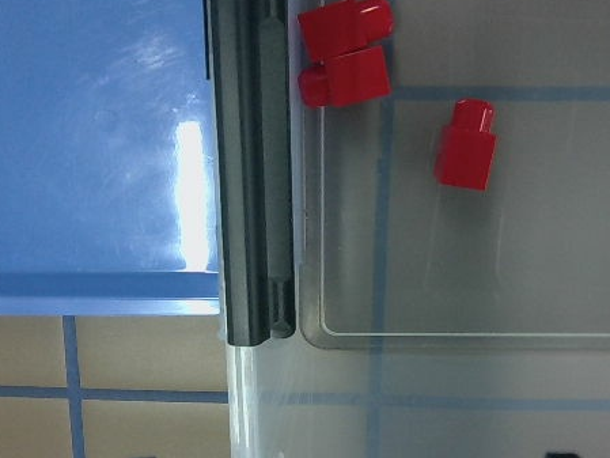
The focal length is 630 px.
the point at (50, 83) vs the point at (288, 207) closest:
The point at (288, 207).
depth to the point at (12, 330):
49.4 cm.
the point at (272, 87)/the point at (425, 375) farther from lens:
The point at (425, 375).
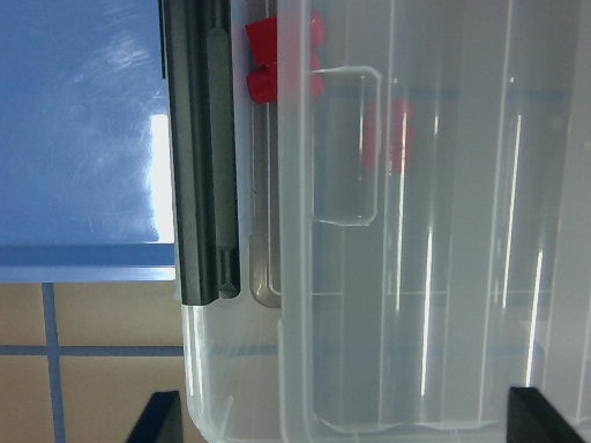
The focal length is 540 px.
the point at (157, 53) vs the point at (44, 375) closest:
The point at (157, 53).
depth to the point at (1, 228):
46.5 cm.
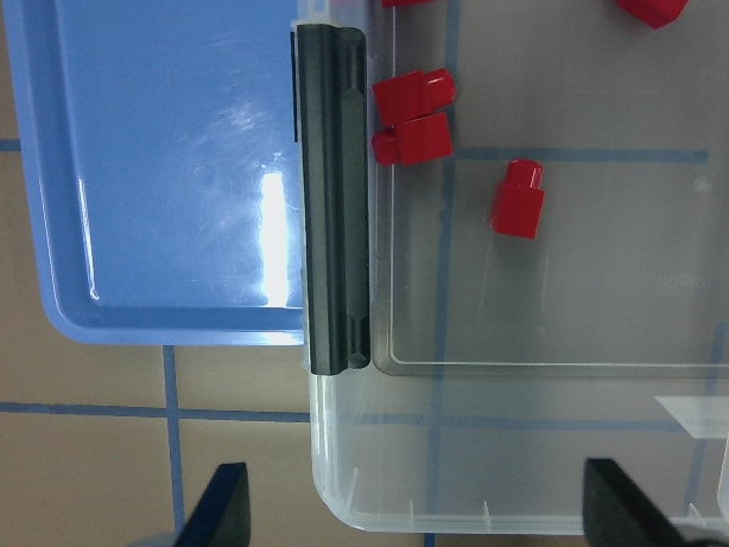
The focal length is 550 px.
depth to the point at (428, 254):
46.1 cm.
